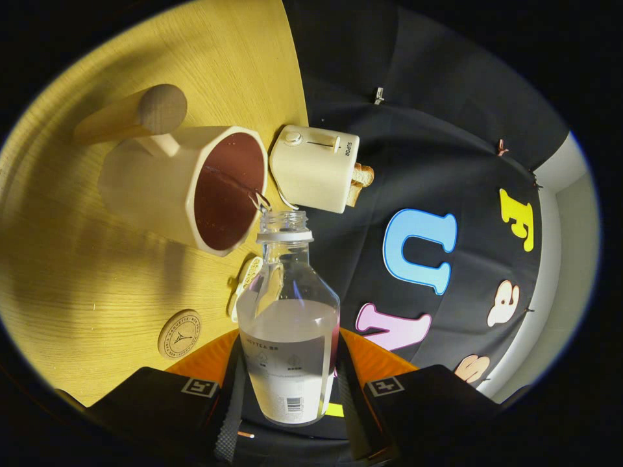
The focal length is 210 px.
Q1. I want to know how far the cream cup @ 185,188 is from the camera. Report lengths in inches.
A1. The depth is 2.7 inches.

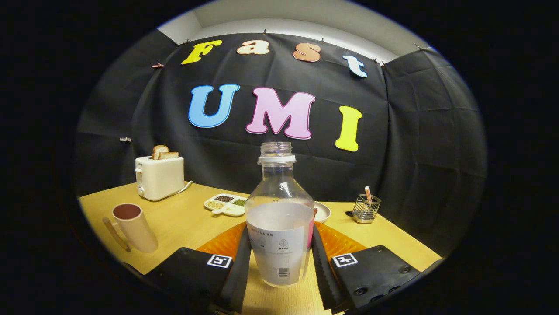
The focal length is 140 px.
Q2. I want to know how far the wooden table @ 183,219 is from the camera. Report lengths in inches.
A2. The depth is 11.7 inches.

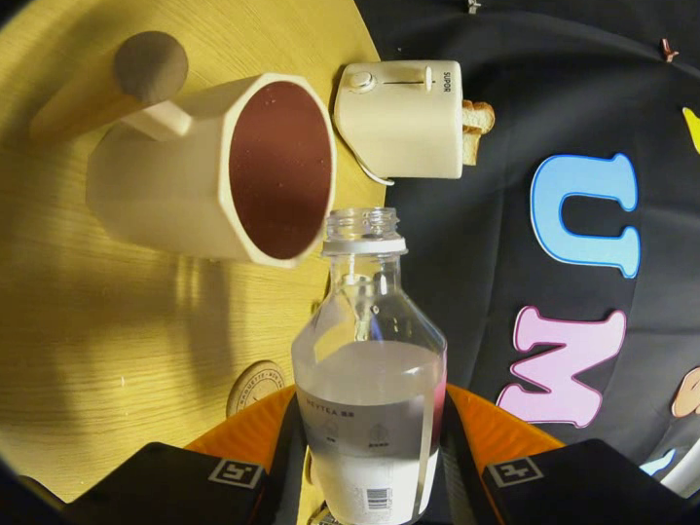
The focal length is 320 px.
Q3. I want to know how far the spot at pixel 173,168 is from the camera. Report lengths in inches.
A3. The depth is 3.1 inches.

